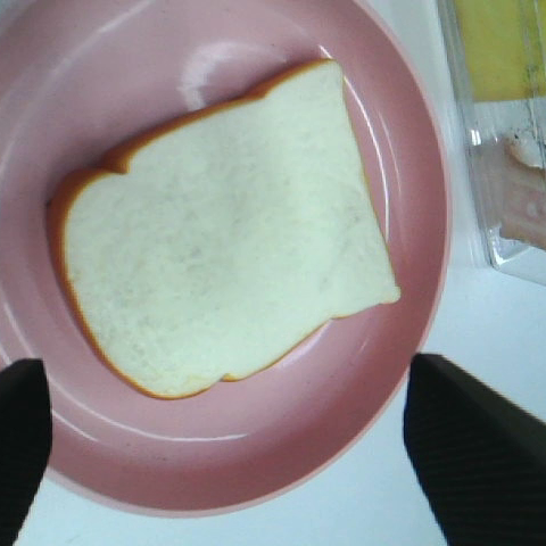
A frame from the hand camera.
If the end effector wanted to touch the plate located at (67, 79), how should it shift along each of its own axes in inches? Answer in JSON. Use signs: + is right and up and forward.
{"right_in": -2.1, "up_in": 2.3, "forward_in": 4.0}
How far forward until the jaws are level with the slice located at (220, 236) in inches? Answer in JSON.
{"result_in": 3.7}
